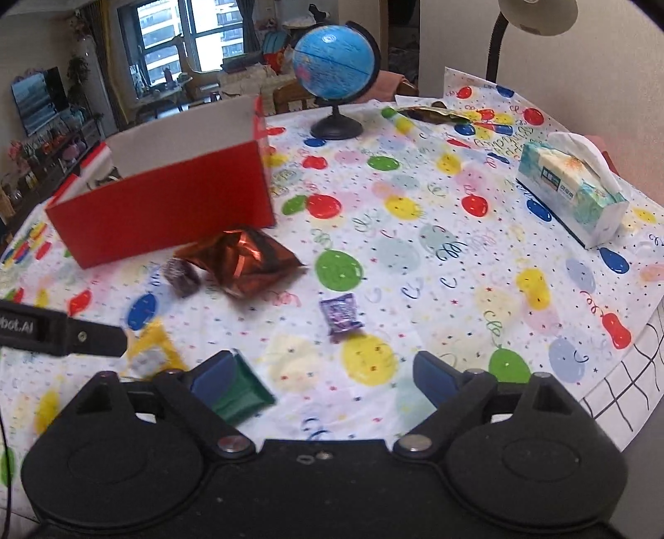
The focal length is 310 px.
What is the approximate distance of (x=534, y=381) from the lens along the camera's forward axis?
76mm

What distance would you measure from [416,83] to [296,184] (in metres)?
3.27

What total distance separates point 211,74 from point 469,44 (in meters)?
4.18

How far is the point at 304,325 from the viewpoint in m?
0.25

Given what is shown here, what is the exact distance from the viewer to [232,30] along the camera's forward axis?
129.06 inches

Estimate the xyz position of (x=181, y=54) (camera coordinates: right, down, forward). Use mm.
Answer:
(-2069, -3252, 3140)

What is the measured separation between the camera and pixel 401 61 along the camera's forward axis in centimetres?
284.5

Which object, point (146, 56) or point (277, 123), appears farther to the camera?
point (146, 56)

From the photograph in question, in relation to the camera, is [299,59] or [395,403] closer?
[395,403]

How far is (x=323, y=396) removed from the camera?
0.21 meters

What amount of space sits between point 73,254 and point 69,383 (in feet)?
0.59

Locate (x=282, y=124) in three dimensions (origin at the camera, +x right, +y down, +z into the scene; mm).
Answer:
(-90, -328, 575)

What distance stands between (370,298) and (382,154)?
28.8 cm

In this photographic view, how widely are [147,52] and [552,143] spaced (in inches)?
203.81

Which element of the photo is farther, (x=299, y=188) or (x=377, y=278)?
(x=299, y=188)

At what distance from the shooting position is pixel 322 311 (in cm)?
26.0

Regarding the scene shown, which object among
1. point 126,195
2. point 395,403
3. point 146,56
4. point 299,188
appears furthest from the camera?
point 146,56

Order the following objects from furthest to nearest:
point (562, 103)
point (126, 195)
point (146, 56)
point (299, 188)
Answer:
1. point (146, 56)
2. point (562, 103)
3. point (299, 188)
4. point (126, 195)

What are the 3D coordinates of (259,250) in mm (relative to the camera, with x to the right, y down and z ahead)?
(-56, -28, 255)

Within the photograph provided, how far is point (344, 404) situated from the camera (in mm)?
205

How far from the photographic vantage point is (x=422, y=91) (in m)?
1.06

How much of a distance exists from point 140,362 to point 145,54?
5.17 m

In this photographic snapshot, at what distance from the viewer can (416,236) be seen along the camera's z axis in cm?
31.7
